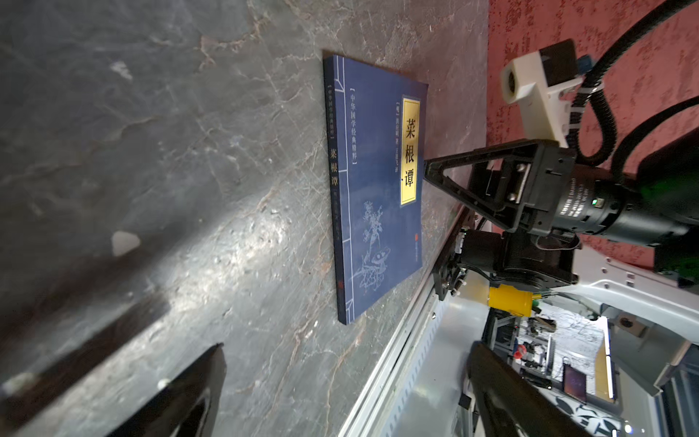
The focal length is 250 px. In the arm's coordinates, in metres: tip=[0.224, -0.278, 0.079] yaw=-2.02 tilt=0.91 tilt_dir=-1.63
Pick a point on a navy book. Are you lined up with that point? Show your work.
Navy book: at (375, 101)
Going straight down, the gripper lands at: (247, 300)
Offset right in the picture ≈ 0.106 m
Offset up in the picture ≈ 0.118 m
Picture right, in the arm's axes = (cos(yaw), sin(yaw)) = (cos(-2.02), sin(-2.02)) = (-0.434, -0.901)
Picture up, in the arm's axes = (-sin(yaw), cos(yaw)) = (0.901, -0.434)
Move = offset right * picture right + offset up * picture up = 0.106 * (-0.434, -0.901) + 0.118 * (0.901, -0.434) = (0.060, -0.147) m
Goal = tip + move = (0.224, -0.278) + (0.060, -0.147) = (0.284, -0.425) m
Length of the move = sqrt(0.060^2 + (-0.147)^2) = 0.159 m
Lined up (within 0.02 m)? 0.159 >= 0.02, so no
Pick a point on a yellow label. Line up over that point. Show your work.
Yellow label: at (411, 105)
Going straight down, the gripper lands at: (247, 300)
Offset right in the picture ≈ 0.162 m
Offset up in the picture ≈ 0.125 m
Picture right, in the arm's axes = (cos(yaw), sin(yaw)) = (cos(-2.02), sin(-2.02)) = (-0.434, -0.901)
Picture up, in the arm's axes = (-sin(yaw), cos(yaw)) = (0.901, -0.434)
Move = offset right * picture right + offset up * picture up = 0.162 * (-0.434, -0.901) + 0.125 * (0.901, -0.434) = (0.042, -0.200) m
Goal = tip + move = (0.224, -0.278) + (0.042, -0.200) = (0.266, -0.478) m
Length of the move = sqrt(0.042^2 + (-0.200)^2) = 0.204 m
Lined up before the move (within 0.02 m)? 0.204 >= 0.02, so no
